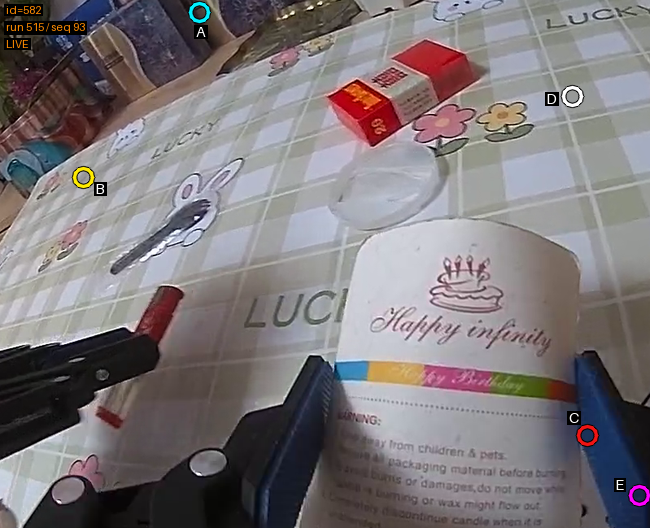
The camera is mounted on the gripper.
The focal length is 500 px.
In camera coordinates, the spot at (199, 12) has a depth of 30.6 in.
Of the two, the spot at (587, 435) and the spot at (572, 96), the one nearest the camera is the spot at (587, 435).
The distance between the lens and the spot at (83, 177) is 24.4 in.
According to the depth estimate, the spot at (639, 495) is 2.4 in from the camera.
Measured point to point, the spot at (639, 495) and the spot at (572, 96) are 10.3 in apart.
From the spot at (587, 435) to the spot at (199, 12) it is 34.5 in.
